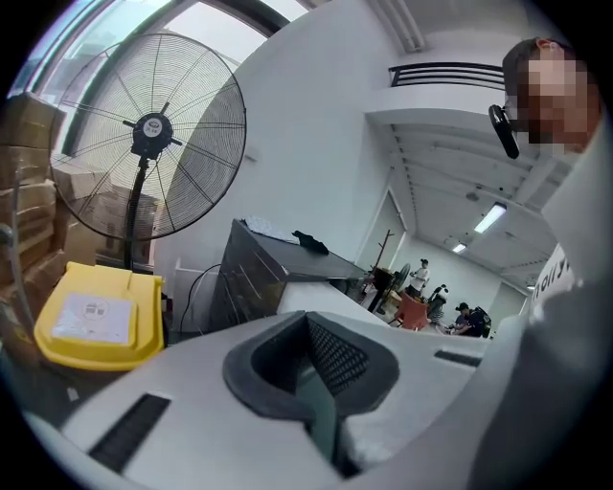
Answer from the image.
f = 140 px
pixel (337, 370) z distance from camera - 68 millimetres.
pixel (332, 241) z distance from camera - 1685 millimetres.
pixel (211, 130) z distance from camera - 443 millimetres.
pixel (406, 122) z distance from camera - 1054 millimetres.
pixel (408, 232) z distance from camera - 4448 millimetres.
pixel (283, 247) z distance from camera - 511 millimetres.
